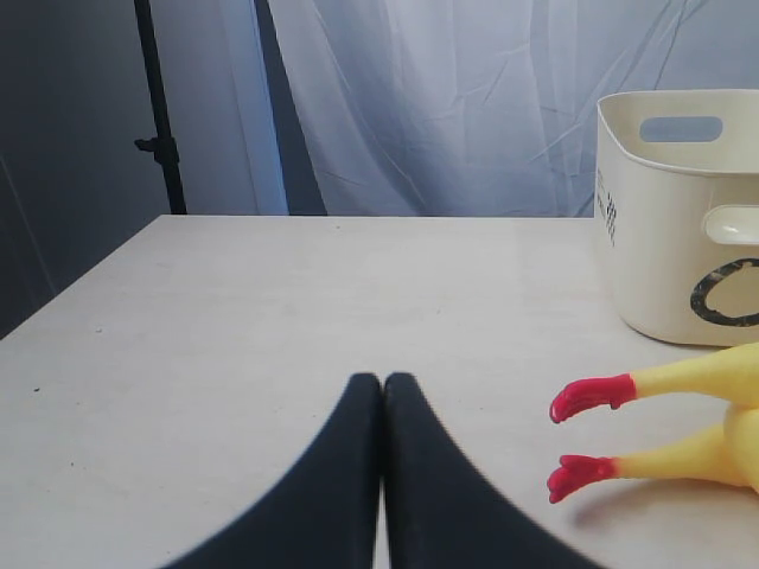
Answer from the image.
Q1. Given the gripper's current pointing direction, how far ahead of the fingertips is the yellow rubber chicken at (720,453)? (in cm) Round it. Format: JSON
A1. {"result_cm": 16}

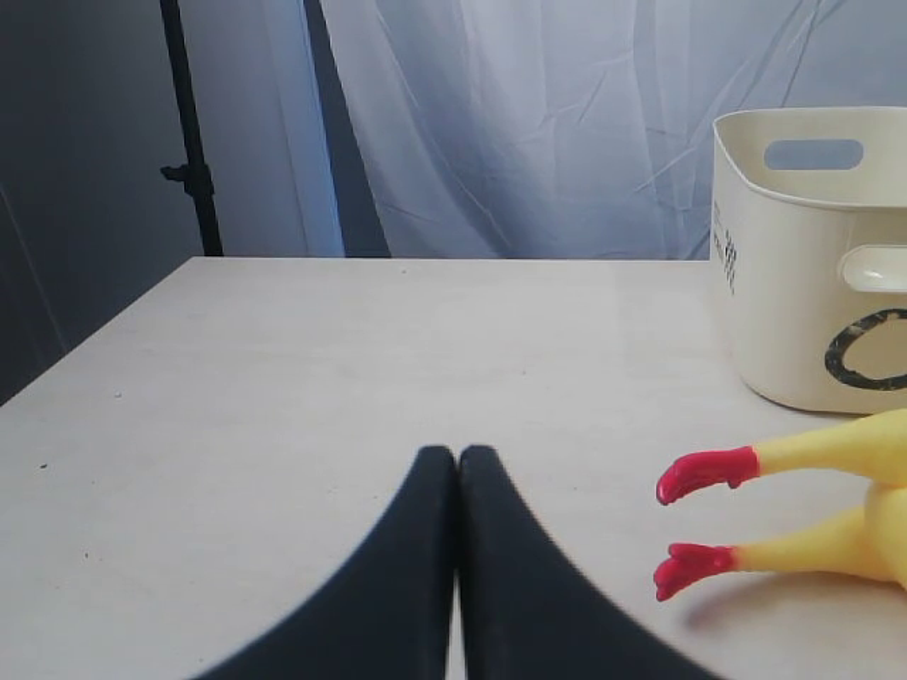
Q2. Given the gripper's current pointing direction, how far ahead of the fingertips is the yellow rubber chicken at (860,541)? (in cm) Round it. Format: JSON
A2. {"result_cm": 16}

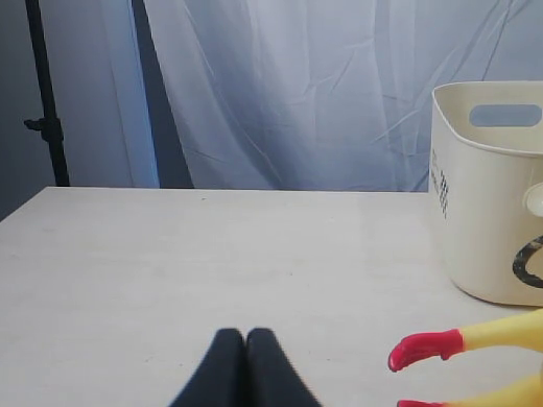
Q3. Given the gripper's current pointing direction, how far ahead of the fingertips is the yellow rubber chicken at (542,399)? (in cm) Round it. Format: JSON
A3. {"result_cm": 16}

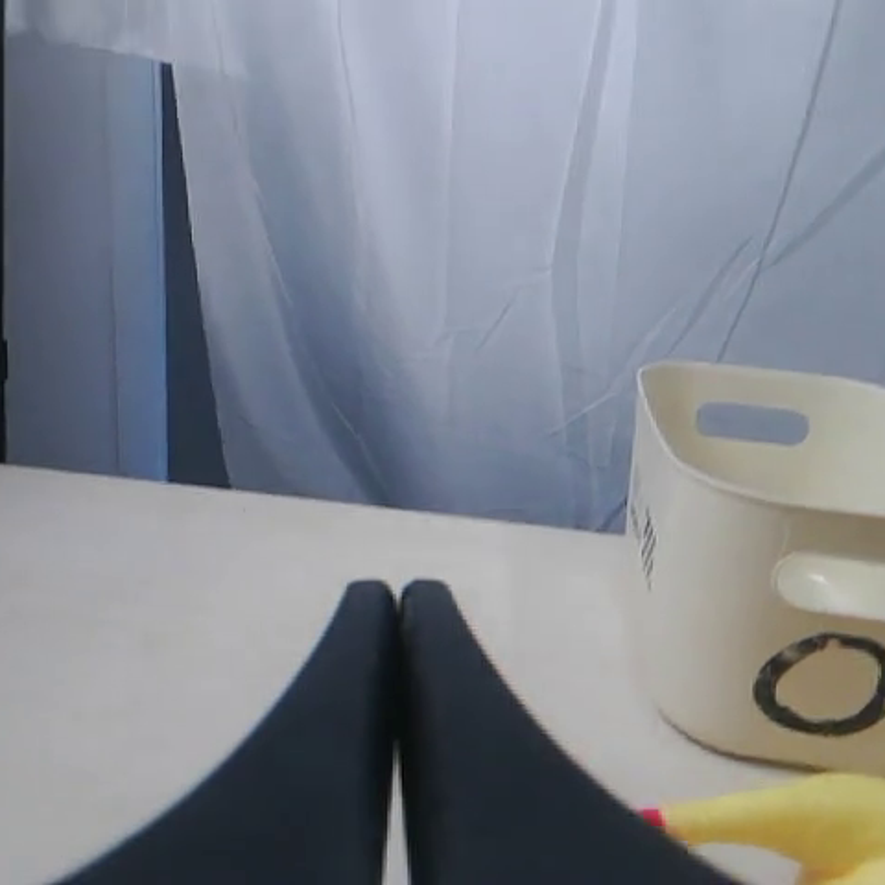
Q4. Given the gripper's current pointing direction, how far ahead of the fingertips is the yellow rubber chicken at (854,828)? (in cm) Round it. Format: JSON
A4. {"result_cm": 14}

